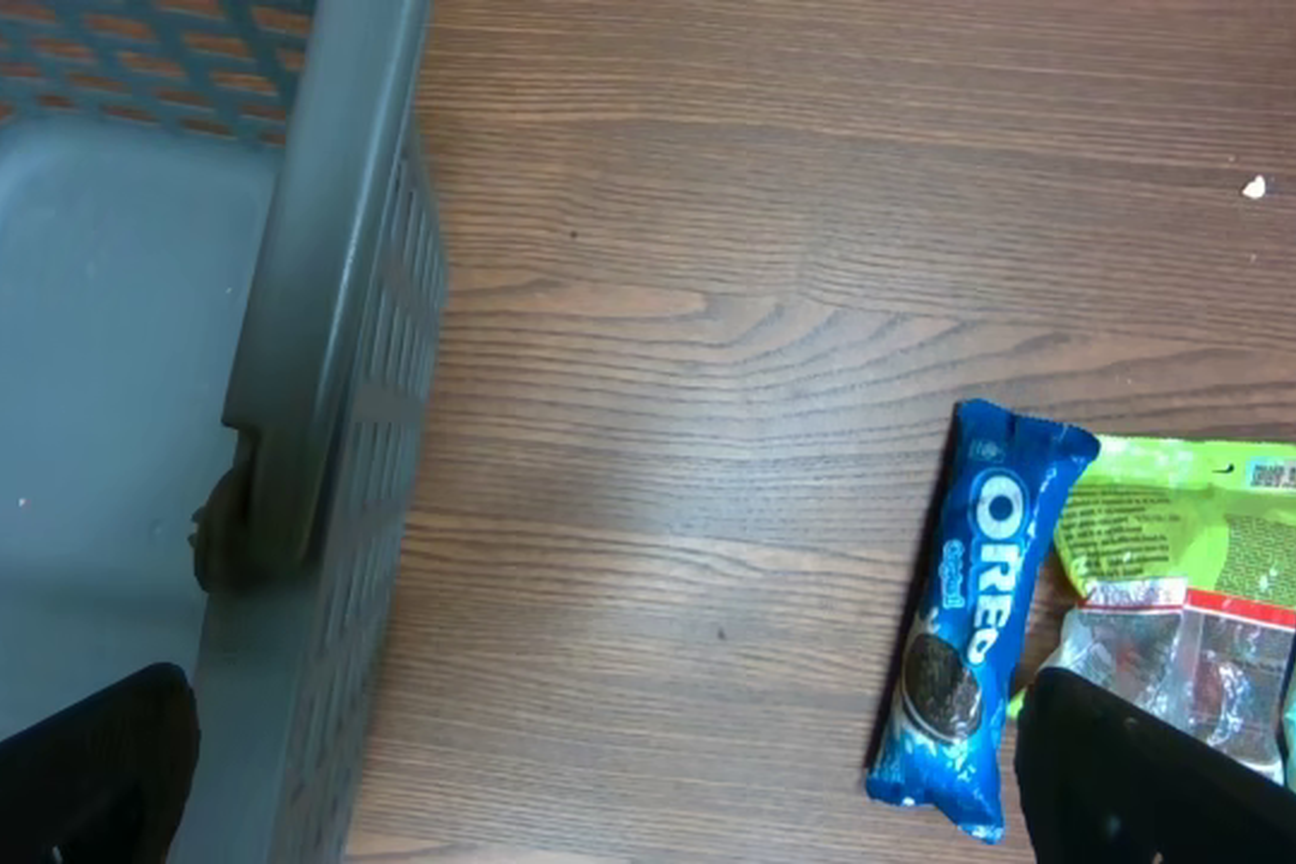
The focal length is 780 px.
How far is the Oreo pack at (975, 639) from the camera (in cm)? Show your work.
Real span ≈ 18.8 cm
Edges: (934, 805), (1031, 419)
Span in the image = √((1031 - 934)² + (805 - 419)²) = 398 px
Depth = focal length · real span / span in the image = 780 · 18.8 / 398 = 36.8 cm
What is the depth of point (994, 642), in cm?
35.3
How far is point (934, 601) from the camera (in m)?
0.37
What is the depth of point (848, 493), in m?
0.39
